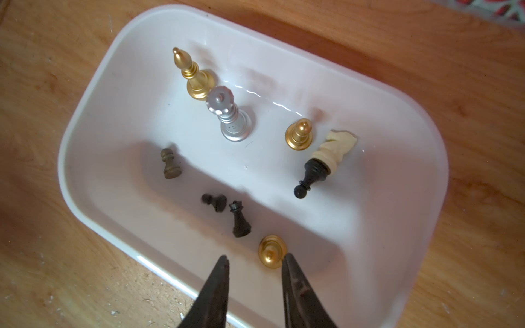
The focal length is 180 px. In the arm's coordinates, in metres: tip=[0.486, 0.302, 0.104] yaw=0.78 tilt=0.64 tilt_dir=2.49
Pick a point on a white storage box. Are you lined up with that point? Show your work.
White storage box: pixel (93, 119)
Where the gripper would land, going straight down: (266, 232)
Gap right in the image ≈ -0.136 m
Gap up in the image ≈ 0.088 m
Image right, in the arm's axes = (cos(yaw), sin(yaw)) = (cos(0.78), sin(0.78)) = (0.711, 0.703)
Image up, in the arm's axes = (-sin(yaw), cos(yaw)) = (-0.703, 0.711)
Move = gap right × image right + gap up × image up = -0.136 × (0.711, 0.703) + 0.088 × (-0.703, 0.711) = (-0.159, -0.033) m
Target = tip + move = (0.486, 0.302) + (-0.159, -0.033) = (0.327, 0.269) m
Distance to move = √((-0.159)² + (-0.033)²) = 0.162 m
Lined up (within 0.02 m)? 0.162 ≥ 0.02, so no
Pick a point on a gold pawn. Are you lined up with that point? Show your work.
Gold pawn: pixel (271, 252)
Where the gripper would land, going straight down: (266, 232)
Gap right in the image ≈ 0.004 m
Gap up in the image ≈ -0.013 m
Image right, in the arm's axes = (cos(yaw), sin(yaw)) = (cos(0.78), sin(0.78)) = (0.711, 0.703)
Image up, in the arm's axes = (-sin(yaw), cos(yaw)) = (-0.703, 0.711)
Move = gap right × image right + gap up × image up = 0.004 × (0.711, 0.703) + (-0.013) × (-0.703, 0.711) = (0.012, -0.006) m
Target = tip + move = (0.486, 0.302) + (0.012, -0.006) = (0.498, 0.296) m
Distance to move = √(0.012² + (-0.006)²) = 0.013 m
Lined up (within 0.02 m)? 0.013 < 0.02, so yes
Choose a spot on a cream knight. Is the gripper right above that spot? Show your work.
Cream knight: pixel (332, 153)
Where the gripper would land, going straight down: (266, 232)
Gap right in the image ≈ 0.058 m
Gap up in the image ≈ 0.066 m
Image right, in the arm's axes = (cos(yaw), sin(yaw)) = (cos(0.78), sin(0.78)) = (0.711, 0.703)
Image up, in the arm's axes = (-sin(yaw), cos(yaw)) = (-0.703, 0.711)
Move = gap right × image right + gap up × image up = 0.058 × (0.711, 0.703) + 0.066 × (-0.703, 0.711) = (-0.005, 0.088) m
Target = tip + move = (0.486, 0.302) + (-0.005, 0.088) = (0.481, 0.390) m
Distance to move = √((-0.005)² + 0.088²) = 0.088 m
Lined up (within 0.02 m)? 0.088 ≥ 0.02, so no
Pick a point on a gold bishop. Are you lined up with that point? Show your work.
Gold bishop: pixel (193, 77)
Where the gripper would land, going straight down: (266, 232)
Gap right in the image ≈ -0.064 m
Gap up in the image ≈ 0.131 m
Image right, in the arm's axes = (cos(yaw), sin(yaw)) = (cos(0.78), sin(0.78)) = (0.711, 0.703)
Image up, in the arm's axes = (-sin(yaw), cos(yaw)) = (-0.703, 0.711)
Move = gap right × image right + gap up × image up = -0.064 × (0.711, 0.703) + 0.131 × (-0.703, 0.711) = (-0.138, 0.048) m
Target = tip + move = (0.486, 0.302) + (-0.138, 0.048) = (0.348, 0.350) m
Distance to move = √((-0.138)² + 0.048²) = 0.146 m
Lined up (within 0.02 m)? 0.146 ≥ 0.02, so no
